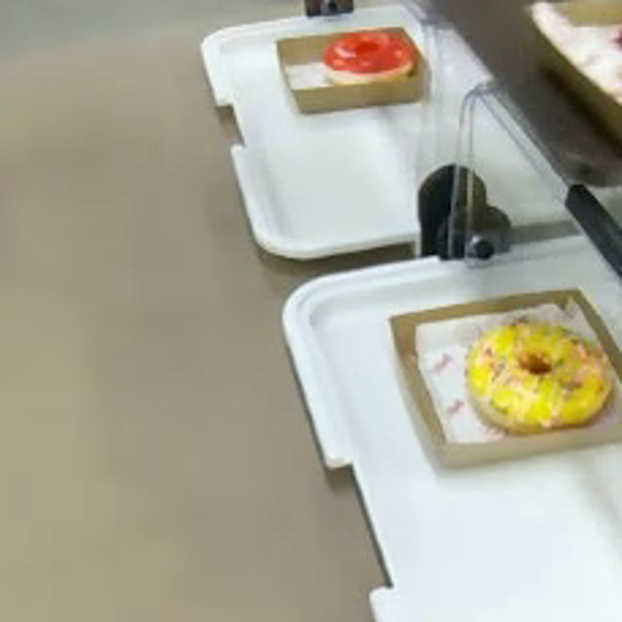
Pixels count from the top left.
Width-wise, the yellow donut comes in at 3.7 in.
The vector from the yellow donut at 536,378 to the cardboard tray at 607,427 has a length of 2.2 in.
